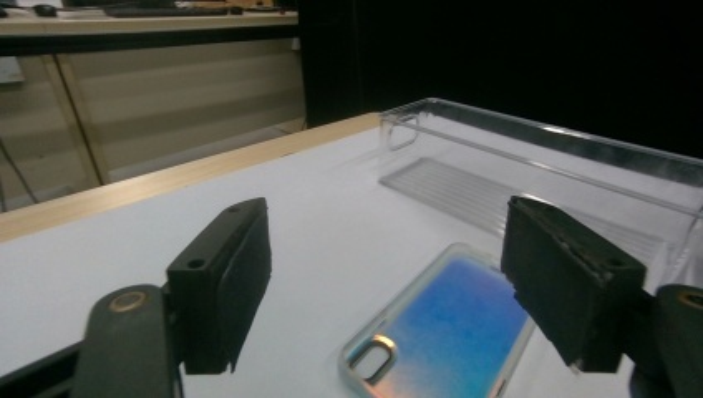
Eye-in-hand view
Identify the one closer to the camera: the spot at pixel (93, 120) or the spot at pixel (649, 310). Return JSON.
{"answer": "spot at pixel (649, 310)"}
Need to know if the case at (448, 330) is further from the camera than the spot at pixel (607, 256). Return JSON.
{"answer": true}
